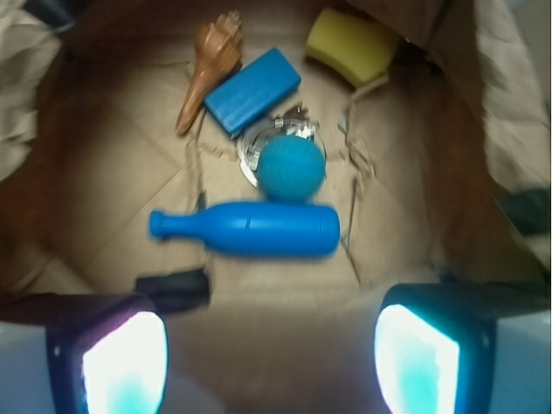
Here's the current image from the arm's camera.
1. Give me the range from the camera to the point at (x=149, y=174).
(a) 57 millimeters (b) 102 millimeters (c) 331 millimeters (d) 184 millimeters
d
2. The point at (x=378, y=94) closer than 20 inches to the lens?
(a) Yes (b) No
a
